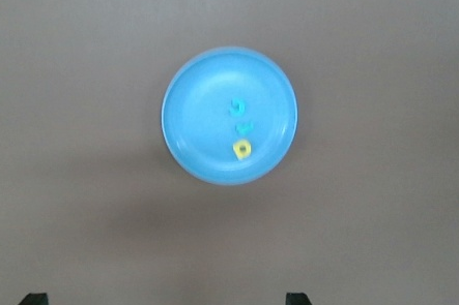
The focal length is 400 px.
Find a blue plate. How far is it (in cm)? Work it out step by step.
Position in the image: (228, 115)
Edges: (229, 48), (229, 184)
Apparent span = 184 - 48 = 136 px
True span ≈ 20.0 cm
Depth = focal length · true span / apparent span = 400 · 20.0 / 136 = 58.8 cm
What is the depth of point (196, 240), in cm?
65.1
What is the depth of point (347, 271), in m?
0.68
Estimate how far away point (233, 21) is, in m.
0.57
